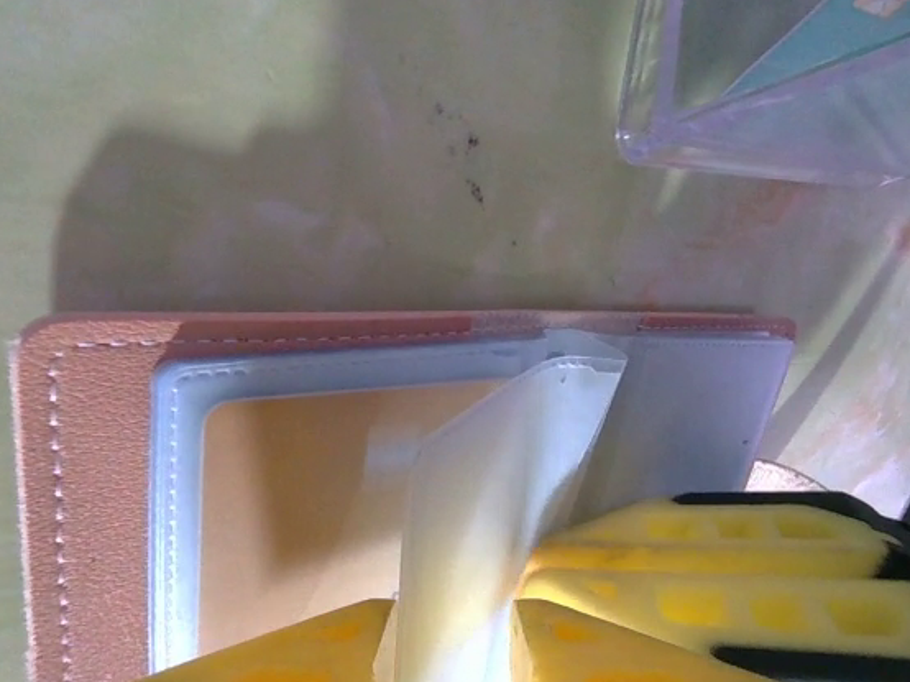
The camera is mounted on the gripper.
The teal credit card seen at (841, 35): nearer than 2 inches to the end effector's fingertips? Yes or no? No.
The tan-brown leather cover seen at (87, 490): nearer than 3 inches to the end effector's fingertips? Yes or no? Yes.
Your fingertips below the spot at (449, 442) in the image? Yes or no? Yes.
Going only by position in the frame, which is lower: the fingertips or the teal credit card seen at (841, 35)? The fingertips.
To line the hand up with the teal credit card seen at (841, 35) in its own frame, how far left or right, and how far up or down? Right 2.4 inches, then up 2.8 inches.
